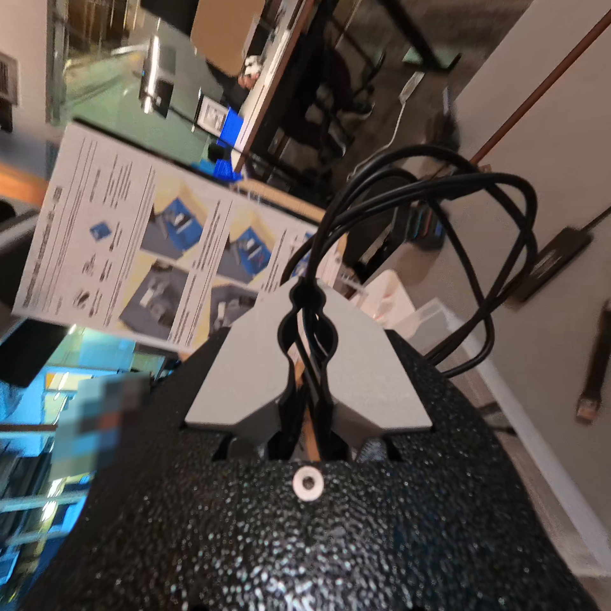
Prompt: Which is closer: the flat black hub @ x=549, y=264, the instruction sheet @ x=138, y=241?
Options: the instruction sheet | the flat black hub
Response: the flat black hub

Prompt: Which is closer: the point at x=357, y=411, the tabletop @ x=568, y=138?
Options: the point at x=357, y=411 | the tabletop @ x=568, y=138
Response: the point at x=357, y=411

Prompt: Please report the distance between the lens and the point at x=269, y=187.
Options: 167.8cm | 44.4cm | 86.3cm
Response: 44.4cm

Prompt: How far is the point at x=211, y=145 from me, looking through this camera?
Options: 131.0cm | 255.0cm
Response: 255.0cm

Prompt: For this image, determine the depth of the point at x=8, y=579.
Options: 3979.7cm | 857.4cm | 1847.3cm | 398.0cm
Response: 398.0cm

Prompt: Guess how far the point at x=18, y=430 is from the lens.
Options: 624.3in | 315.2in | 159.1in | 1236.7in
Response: 159.1in

